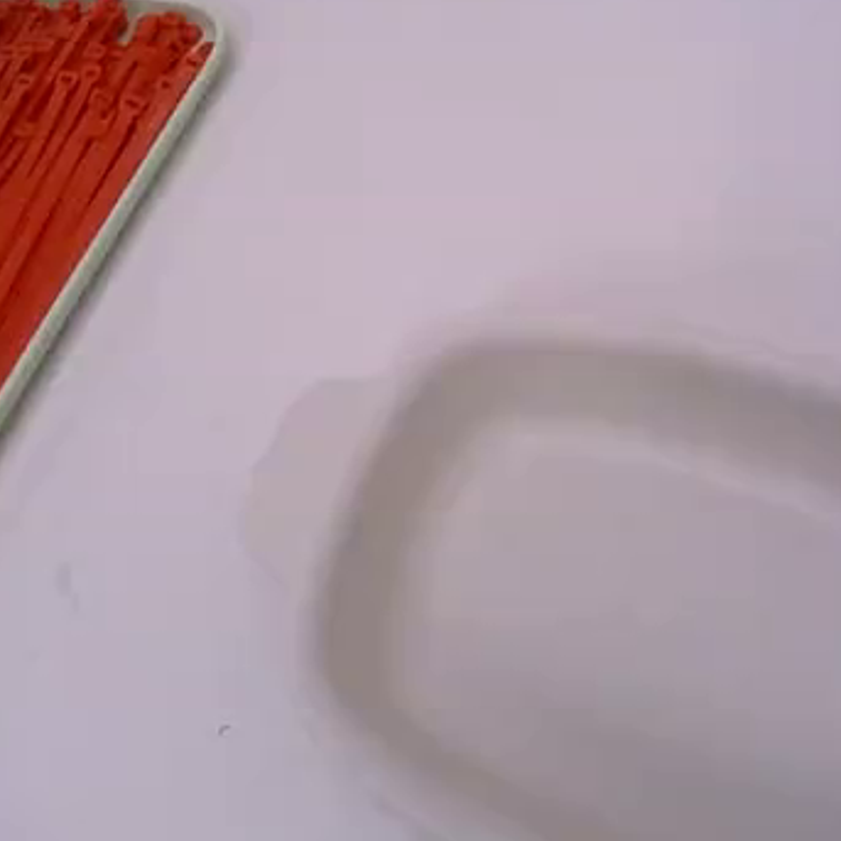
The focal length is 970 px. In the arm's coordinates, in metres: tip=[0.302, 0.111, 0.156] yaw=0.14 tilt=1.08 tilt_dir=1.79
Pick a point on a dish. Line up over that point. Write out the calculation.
Dish: pixel (675, 550)
Going straight down, the gripper lands at: (534, 838)
Error right in the image ≈ 0.047 m
Error up in the image ≈ 0.073 m
Image right, in the arm's axes = (cos(yaw), sin(yaw)) = (cos(0.14), sin(0.14)) = (0.990, 0.140)
Image up, in the arm's axes = (-sin(yaw), cos(yaw)) = (-0.140, 0.990)
Move = error right × image right + error up × image up = 0.047 × (0.990, 0.140) + 0.073 × (-0.140, 0.990) = (0.036, 0.079) m
New position = tip + move = (0.302, 0.111) + (0.036, 0.079) = (0.338, 0.190) m
Length of the move = √(0.036² + 0.079²) = 0.087 m
Lined up already (within 0.02 m)? 0.087 ≥ 0.02, so no
